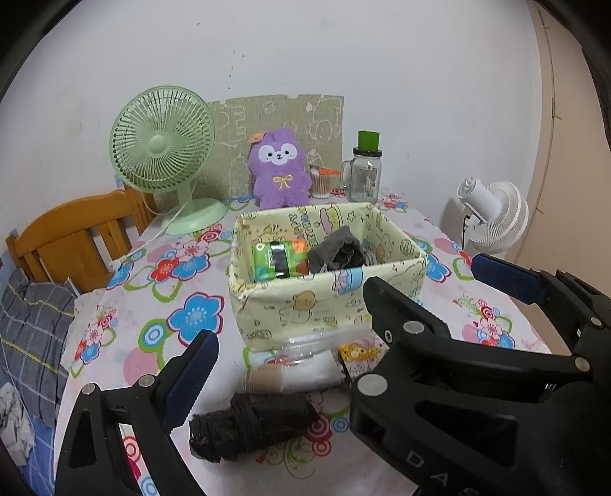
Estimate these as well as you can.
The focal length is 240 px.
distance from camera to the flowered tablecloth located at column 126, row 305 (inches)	11.3
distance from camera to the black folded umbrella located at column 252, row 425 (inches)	6.0
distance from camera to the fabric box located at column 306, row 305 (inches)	8.0
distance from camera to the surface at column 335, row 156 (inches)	24.1
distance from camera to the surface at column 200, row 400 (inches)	7.6
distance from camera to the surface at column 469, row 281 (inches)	13.1
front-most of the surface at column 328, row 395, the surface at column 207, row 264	surface at column 328, row 395
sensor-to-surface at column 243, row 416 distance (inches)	6.3
